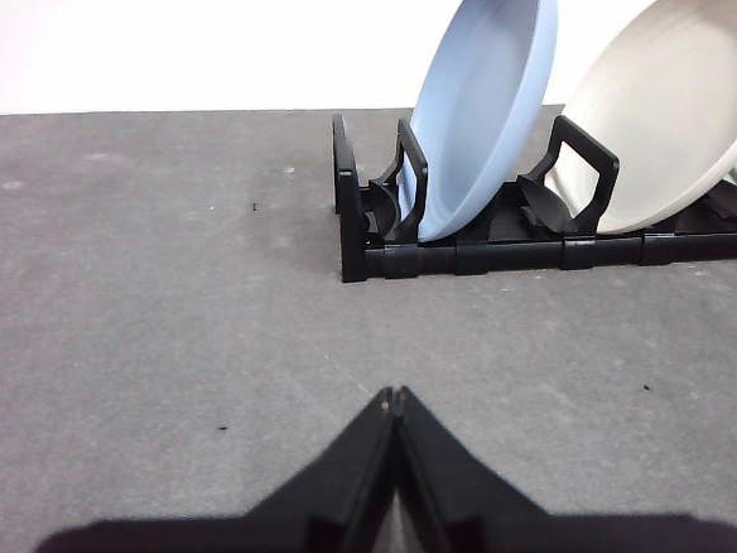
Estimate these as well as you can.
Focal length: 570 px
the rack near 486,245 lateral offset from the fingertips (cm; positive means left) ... -6
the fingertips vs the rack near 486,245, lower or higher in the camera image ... lower
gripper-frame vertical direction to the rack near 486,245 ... down
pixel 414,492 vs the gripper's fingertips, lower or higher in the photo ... lower
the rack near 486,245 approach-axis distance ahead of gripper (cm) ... 26
